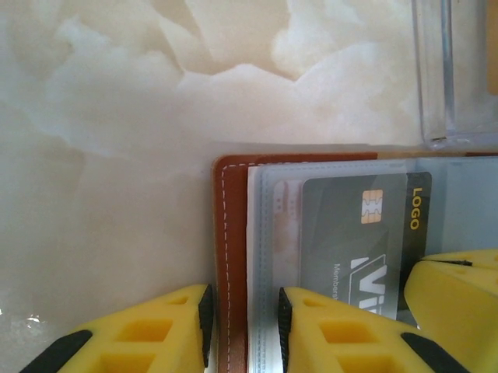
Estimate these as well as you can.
Input: Along the hand's own axes, what displacement gets it to the card holder at pixel (x=232, y=257) in m? Reply in plain English.
Output: To get to the card holder at pixel (x=232, y=257): 0.004 m to the left, 0.015 m up and 0.002 m forward.
